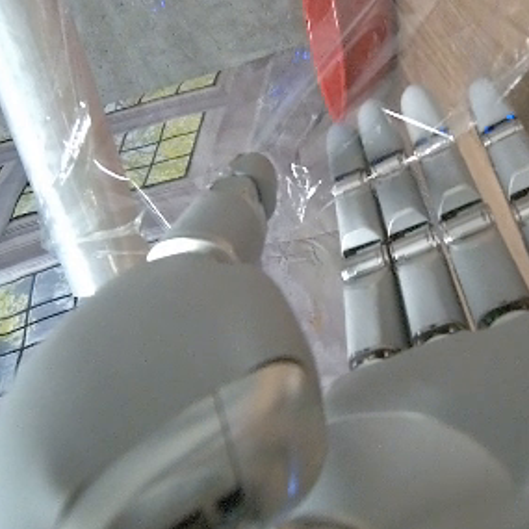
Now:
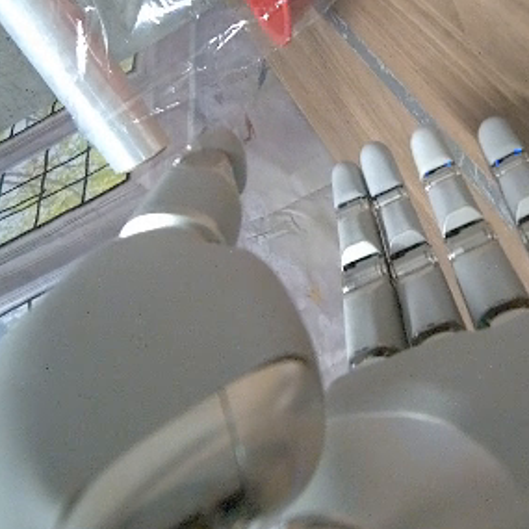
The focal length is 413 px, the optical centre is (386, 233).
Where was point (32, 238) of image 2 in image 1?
hidden
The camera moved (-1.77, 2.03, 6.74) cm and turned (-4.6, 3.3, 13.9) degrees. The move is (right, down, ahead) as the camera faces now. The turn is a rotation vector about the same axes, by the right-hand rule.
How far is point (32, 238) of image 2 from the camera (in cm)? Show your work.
Match in image 1: hidden, so can't triangulate
Depth by eye ≈ 58.6 cm
